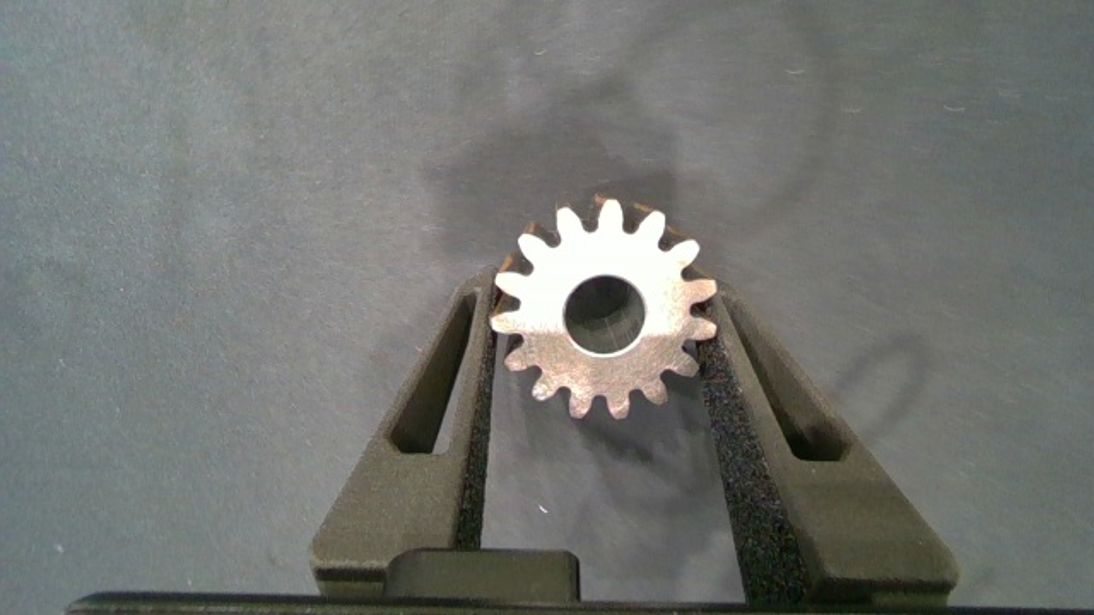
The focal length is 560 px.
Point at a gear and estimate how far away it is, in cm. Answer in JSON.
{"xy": [590, 359], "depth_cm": 11.1}
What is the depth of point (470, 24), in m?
0.129
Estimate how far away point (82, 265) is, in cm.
14.2
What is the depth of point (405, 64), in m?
0.131
